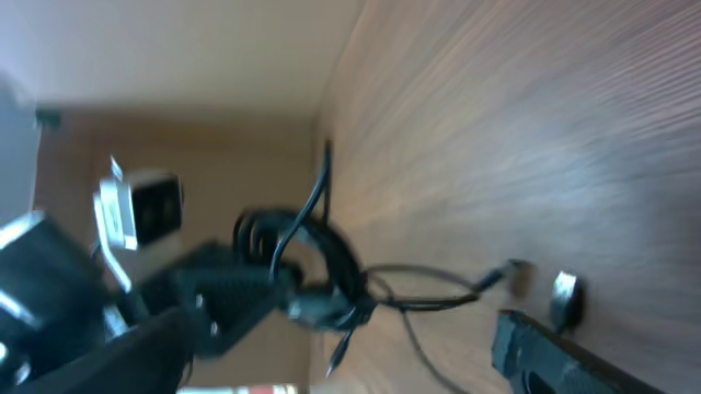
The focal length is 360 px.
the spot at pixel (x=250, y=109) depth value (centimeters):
101.9
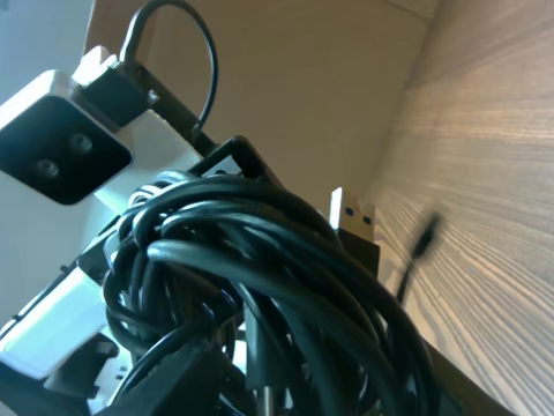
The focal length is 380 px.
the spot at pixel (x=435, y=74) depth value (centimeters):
69.5
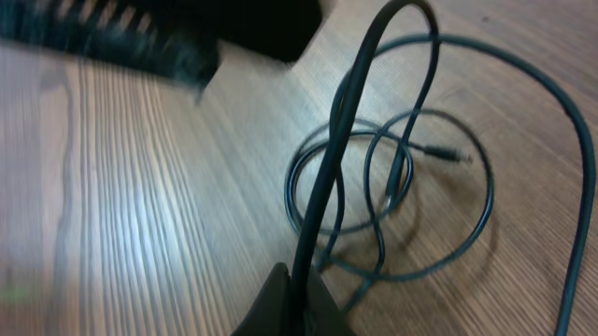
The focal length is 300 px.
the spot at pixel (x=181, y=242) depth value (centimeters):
23.1
